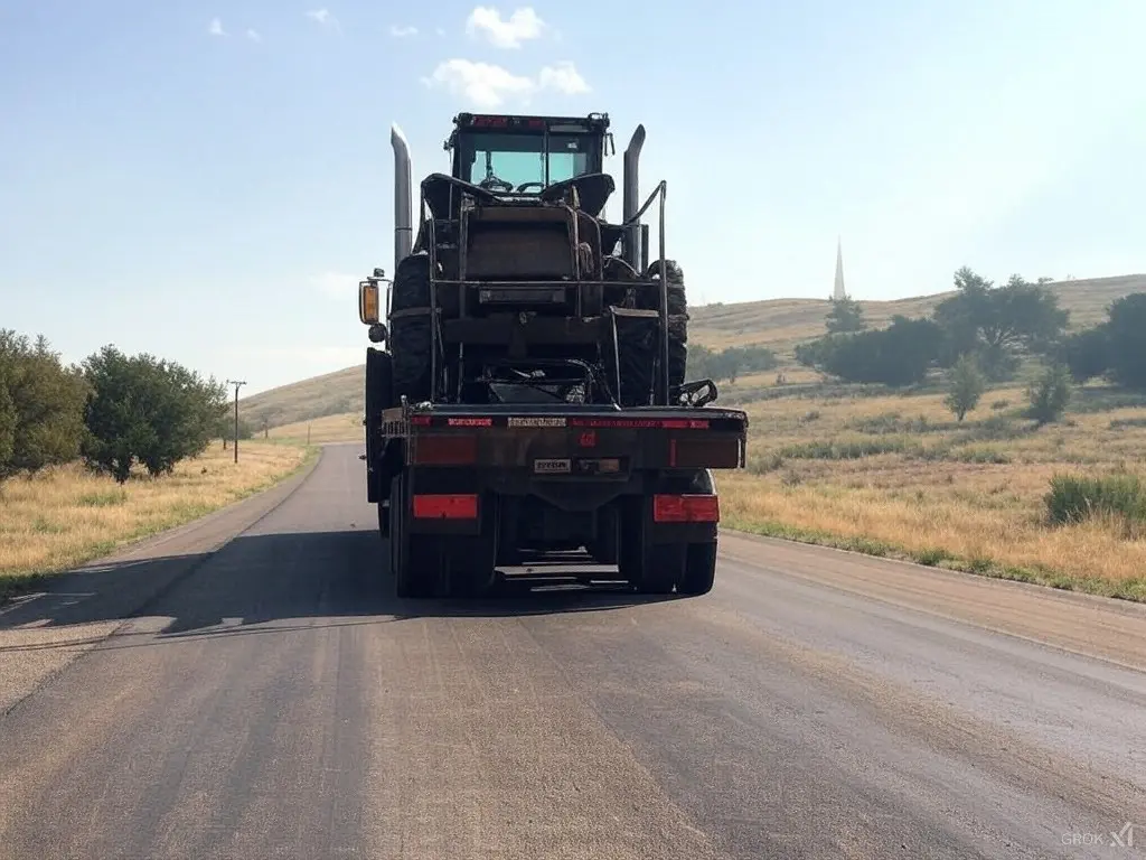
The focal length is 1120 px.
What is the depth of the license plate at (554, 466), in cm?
970.3
